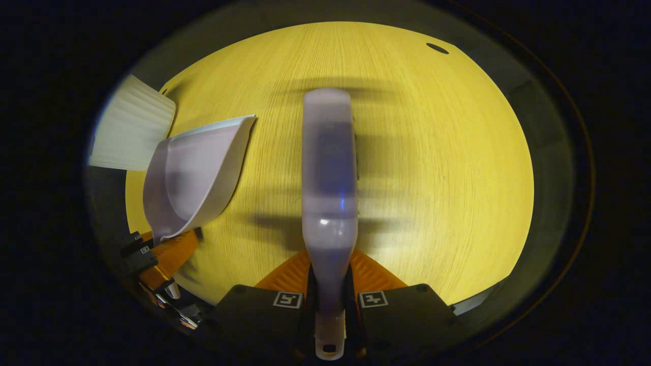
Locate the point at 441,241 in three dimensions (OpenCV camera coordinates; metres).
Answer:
(0.122, 0.066, 0.131)

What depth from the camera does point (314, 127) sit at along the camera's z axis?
3.88 inches

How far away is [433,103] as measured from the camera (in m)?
0.138

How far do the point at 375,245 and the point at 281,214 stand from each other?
98mm

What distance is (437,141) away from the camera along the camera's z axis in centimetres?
13.6

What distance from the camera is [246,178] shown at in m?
0.160

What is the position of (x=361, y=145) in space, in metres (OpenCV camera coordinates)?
(0.034, -0.045, 0.148)

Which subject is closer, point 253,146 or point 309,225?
point 309,225

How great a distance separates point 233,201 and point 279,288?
12.4cm

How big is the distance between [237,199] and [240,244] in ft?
0.198

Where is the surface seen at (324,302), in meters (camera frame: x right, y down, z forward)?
(-0.002, 0.099, 0.093)

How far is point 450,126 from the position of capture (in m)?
0.134

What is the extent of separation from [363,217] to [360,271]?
59 mm

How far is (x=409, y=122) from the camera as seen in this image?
0.466ft

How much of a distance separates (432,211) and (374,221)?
0.203 feet

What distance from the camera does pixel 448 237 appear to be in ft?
0.428

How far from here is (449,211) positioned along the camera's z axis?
13.2 cm

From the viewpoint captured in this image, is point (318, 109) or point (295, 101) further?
point (295, 101)

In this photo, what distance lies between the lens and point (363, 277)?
0.296 ft

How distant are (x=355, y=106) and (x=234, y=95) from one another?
173 mm

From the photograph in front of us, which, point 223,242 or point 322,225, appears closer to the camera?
point 322,225
